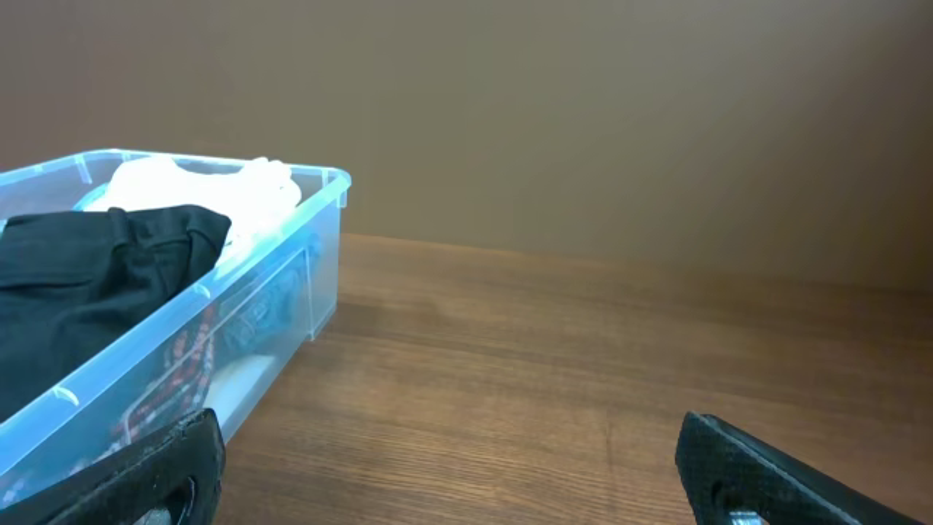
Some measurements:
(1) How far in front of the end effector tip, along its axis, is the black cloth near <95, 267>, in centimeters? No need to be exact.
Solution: roughly 16 centimeters
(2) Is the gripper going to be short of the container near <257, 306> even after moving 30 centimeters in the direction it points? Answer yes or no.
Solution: no
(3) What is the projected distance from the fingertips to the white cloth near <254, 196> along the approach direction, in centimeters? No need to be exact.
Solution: roughly 31 centimeters
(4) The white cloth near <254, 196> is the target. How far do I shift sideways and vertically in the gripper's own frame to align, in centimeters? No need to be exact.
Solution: left by 18 centimeters, down by 4 centimeters
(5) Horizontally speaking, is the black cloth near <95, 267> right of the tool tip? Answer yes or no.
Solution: no
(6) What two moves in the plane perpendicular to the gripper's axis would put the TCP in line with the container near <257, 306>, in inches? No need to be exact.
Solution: left by 6 inches, down by 4 inches
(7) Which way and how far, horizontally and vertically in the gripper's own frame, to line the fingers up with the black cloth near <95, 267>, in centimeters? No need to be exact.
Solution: left by 20 centimeters, down by 4 centimeters
